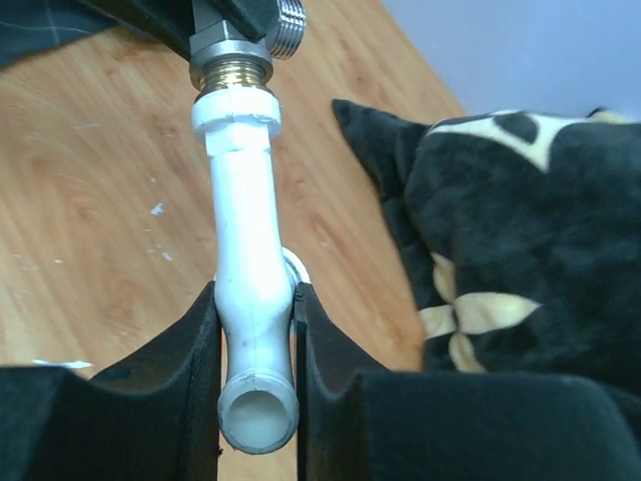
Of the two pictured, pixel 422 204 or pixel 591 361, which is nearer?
pixel 591 361

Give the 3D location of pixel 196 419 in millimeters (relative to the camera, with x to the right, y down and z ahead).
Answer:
(-25, 36, 84)

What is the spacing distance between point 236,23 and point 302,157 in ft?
1.09

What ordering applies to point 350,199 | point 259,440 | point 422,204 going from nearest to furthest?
point 259,440 < point 422,204 < point 350,199

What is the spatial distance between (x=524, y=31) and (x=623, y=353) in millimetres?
422

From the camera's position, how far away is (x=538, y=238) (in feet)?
1.12

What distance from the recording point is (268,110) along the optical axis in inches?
4.84

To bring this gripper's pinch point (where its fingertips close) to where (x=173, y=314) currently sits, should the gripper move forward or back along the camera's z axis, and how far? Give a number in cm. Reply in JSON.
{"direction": "forward", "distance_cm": 17.1}

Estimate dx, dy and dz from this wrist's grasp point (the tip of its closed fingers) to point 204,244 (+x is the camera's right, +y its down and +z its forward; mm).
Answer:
(-78, -16, 208)

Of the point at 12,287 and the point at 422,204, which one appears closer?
the point at 12,287

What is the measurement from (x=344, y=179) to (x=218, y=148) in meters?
0.35

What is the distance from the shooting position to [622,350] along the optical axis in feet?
0.98

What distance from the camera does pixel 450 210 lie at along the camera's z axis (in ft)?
1.29

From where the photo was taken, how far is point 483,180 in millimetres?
382

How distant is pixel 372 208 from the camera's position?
46.9cm

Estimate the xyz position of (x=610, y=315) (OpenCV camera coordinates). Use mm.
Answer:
(194, 50, 307)

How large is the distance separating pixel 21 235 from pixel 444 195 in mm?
344

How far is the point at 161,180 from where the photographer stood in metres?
0.36

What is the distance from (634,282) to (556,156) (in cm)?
11.1

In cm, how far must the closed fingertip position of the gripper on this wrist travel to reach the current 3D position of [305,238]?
26.2

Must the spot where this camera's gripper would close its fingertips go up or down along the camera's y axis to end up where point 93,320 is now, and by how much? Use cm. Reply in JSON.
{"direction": "down", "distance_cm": 3.8}

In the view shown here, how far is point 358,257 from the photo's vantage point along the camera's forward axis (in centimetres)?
43.2

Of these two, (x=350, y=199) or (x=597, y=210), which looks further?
(x=350, y=199)

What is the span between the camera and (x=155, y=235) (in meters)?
0.34

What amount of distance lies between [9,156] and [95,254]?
99mm

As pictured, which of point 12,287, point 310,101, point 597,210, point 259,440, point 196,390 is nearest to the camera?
point 196,390

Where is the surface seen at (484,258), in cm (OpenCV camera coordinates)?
(13.3, 1.4, 36.5)
